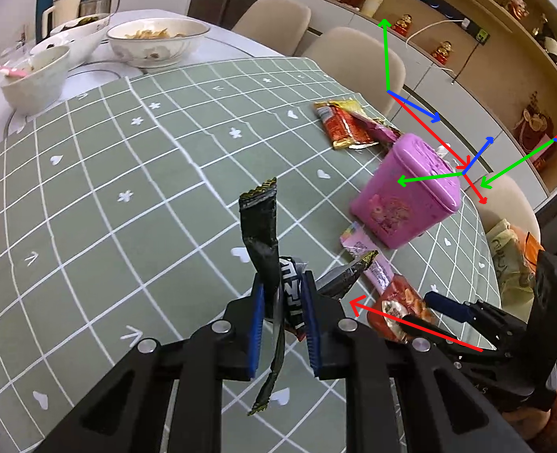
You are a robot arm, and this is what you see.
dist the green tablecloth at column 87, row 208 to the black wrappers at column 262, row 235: 0.16 meters
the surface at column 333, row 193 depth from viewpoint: 0.25 meters
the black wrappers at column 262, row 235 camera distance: 0.10 meters
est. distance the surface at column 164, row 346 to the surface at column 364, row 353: 0.07 meters
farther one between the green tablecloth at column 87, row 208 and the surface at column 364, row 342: the green tablecloth at column 87, row 208
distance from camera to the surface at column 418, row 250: 0.25 meters
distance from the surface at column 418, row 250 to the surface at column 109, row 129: 0.37 meters
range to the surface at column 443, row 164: 0.19 meters
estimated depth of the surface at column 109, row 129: 0.19 meters
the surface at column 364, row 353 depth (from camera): 0.06 meters
